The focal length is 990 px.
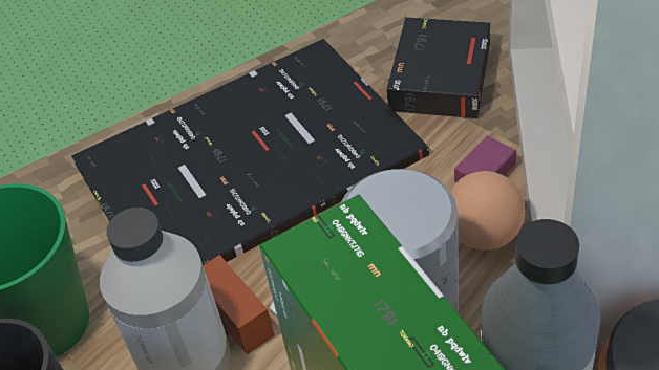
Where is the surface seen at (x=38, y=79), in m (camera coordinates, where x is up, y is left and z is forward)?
(0.242, 0.664, 2.276)

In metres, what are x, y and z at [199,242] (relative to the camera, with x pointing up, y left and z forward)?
(-0.043, 0.096, 0.734)

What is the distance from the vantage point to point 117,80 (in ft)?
7.369

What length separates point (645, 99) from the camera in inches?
17.21

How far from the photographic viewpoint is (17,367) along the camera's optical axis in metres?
0.620

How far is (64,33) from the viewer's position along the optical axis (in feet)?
7.802

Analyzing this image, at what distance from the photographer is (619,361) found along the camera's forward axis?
51.2cm

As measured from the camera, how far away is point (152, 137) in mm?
812

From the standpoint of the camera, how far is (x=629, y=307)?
56.1 cm

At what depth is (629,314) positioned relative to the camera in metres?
0.530

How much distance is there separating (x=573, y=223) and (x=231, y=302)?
258 mm

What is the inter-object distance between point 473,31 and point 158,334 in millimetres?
391

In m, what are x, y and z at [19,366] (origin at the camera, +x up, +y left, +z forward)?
(-0.112, 0.192, 0.620)

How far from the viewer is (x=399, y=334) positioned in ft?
1.393

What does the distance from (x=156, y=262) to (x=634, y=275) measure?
271mm

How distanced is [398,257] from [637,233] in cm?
14.1
